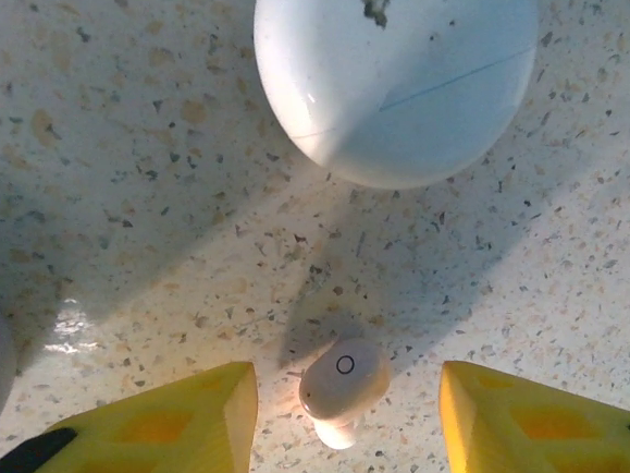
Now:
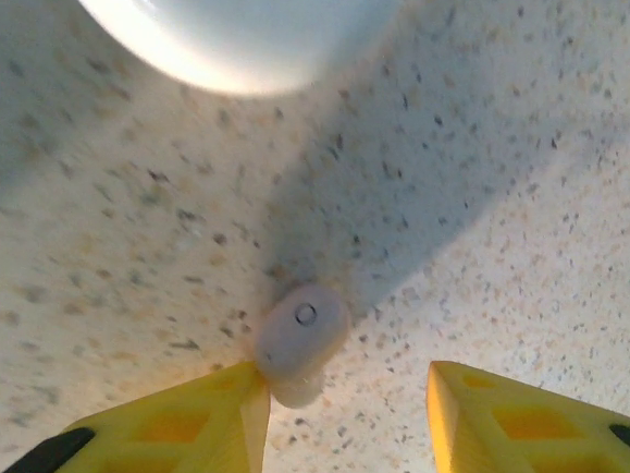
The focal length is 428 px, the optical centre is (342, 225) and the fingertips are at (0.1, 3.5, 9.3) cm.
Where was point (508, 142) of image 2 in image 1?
[589, 222]
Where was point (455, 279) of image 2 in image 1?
[530, 341]
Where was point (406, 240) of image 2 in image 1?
[489, 302]
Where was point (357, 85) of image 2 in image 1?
[461, 173]
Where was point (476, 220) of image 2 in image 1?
[554, 289]
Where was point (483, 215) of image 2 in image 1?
[561, 285]
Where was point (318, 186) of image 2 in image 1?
[420, 253]
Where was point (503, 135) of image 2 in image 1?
[585, 216]
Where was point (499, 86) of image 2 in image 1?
[585, 175]
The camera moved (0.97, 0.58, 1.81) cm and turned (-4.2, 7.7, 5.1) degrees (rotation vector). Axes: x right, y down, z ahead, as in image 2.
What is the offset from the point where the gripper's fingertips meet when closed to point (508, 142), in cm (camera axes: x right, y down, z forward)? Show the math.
In image 1: (589, 222)
Lens distortion: small
Without the rotation = (589, 222) rotated by (4.2, -7.7, -5.1) degrees = (516, 174)
Disparity in y = 174 - 142 = 32 px
Pixels from centre = 174 - 225 = -51 px
Depth = (focal length · move down - pixels from centre · move ahead) / disparity = (428 · 0.58 - (-51) · 1.81) / 32 = (248.24 - (-92.31)) / 32 = 340.55 / 32 = 10.6 cm
Right of the camera = (x - centre x) · depth / focal length = (508 - 342) · 10.6 / 428 = 4.1 cm
Down from the camera = (y - centre y) · depth / focal length = (142 - 225) · 10.6 / 428 = -2.1 cm
From the fingertips = (right, down, depth) - fingertips = (4.1, -2.1, 10.6) - (0.1, 3.5, 9.3) = (4.0, -5.6, 1.3) cm
Between the fingers? no
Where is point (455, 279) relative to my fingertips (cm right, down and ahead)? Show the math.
In image 1: (530, 341)
Lens distortion: small, but there's too little parallax to triangulate reliably
Depth by eye ≈ 11.2 cm
Right of the camera = (x - centre x) · depth / focal length = (455 - 342) · 11.2 / 428 = 3.0 cm
Down from the camera = (y - centre y) · depth / focal length = (279 - 225) · 11.2 / 428 = 1.4 cm
From the fingertips = (right, down, depth) - fingertips = (3.0, 1.4, 11.2) - (0.1, 3.5, 9.3) = (2.9, -2.1, 1.9) cm
Between the fingers? no
